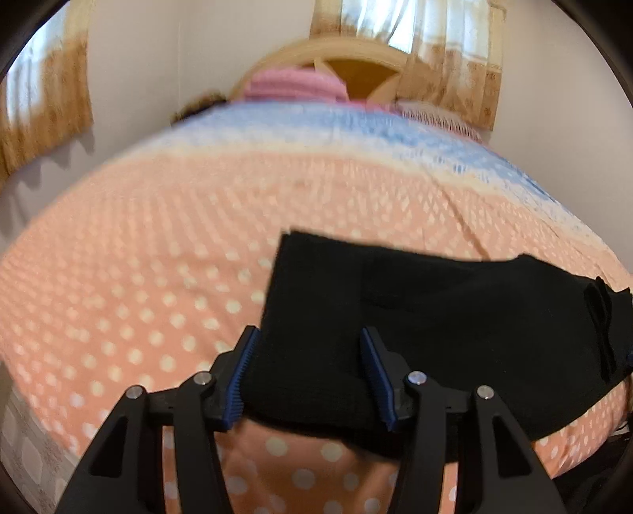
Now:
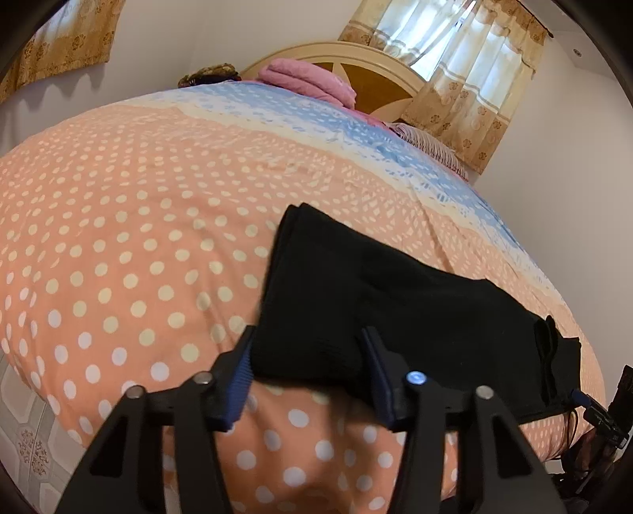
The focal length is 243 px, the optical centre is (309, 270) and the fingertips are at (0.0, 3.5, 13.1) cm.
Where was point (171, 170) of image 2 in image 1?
[160, 227]
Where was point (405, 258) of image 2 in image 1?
[420, 259]
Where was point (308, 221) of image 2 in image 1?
[297, 250]
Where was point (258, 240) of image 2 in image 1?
[251, 284]
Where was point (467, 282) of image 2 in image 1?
[499, 266]
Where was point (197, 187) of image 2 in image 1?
[186, 239]
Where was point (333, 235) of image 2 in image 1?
[327, 258]
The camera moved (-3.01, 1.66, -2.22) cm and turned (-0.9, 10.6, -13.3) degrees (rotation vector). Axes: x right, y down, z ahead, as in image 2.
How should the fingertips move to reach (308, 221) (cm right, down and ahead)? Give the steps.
Match in image 1: (297, 250)
Lens distortion: small
Corrected for the turn = (297, 250) rotated by (0.9, -10.6, 13.3) degrees = (257, 238)
Shift in x = 257 − 308 = -51 px
Pixels from centre = 257 − 309 = -52 px
Depth = (focal length × move right − pixels from centre × move ahead) ÷ shift = (243 × (-3.01) − (-52) × (-2.22)) ÷ (-51) = (-731.43 − 115.44) ÷ (-51) = -846.87 ÷ (-51) = 16.6 cm
Right of the camera = (x − centre x) × depth ÷ focal length = (308 − 309) × 16.6 ÷ 243 = -0.1 cm
Down from the camera = (y − centre y) × depth ÷ focal length = (221 − 270) × 16.6 ÷ 243 = -3.3 cm
From the fingertips = (right, down, depth) − fingertips = (-0.1, -3.3, 16.6) − (0.0, 3.5, 13.1) = (-0.1, -6.8, 3.5) cm
Would the fingertips close on that exact spot? no
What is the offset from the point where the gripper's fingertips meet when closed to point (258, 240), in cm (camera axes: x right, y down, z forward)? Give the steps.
Match in image 1: (251, 284)
Lens distortion: small
Corrected for the turn = (251, 284) rotated by (0.9, -10.6, 13.3) degrees = (200, 261)
Shift in x = 200 − 258 = -58 px
Pixels from centre = 200 − 309 = -109 px
Depth = (focal length × move right − pixels from centre × move ahead) ÷ shift = (243 × (-3.01) − (-109) × (-2.22)) ÷ (-58) = (-731.43 − 241.98) ÷ (-58) = -973.41 ÷ (-58) = 16.8 cm
Right of the camera = (x − centre x) × depth ÷ focal length = (258 − 309) × 16.8 ÷ 243 = -3.5 cm
Down from the camera = (y − centre y) × depth ÷ focal length = (240 − 270) × 16.8 ÷ 243 = -2.1 cm
From the fingertips = (right, down, depth) − fingertips = (-3.5, -2.1, 16.8) − (0.0, 3.5, 13.1) = (-3.5, -5.6, 3.7) cm
Would the fingertips close on that exact spot? no
